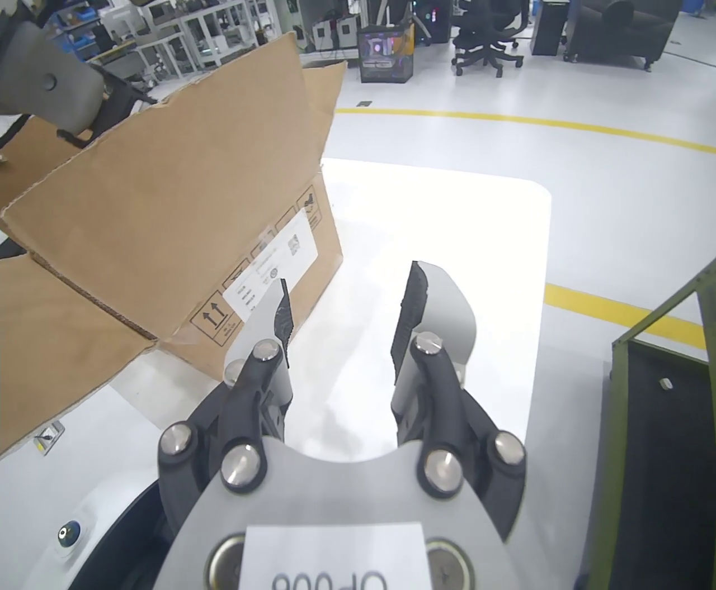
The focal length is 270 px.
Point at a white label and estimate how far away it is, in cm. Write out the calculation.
Pixel: (276, 262)
Edge pixels: (236, 313), (312, 231)
Size in the image = sqrt((312 - 236)^2 + (313 - 231)^2) = 112 px
Actual size ≈ 12.2 cm
Distance = focal length * actual size / size in the image = 270 * 12.2 / 112 = 29.4 cm
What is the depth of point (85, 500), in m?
0.51
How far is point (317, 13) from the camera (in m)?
2.77
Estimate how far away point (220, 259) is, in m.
0.21
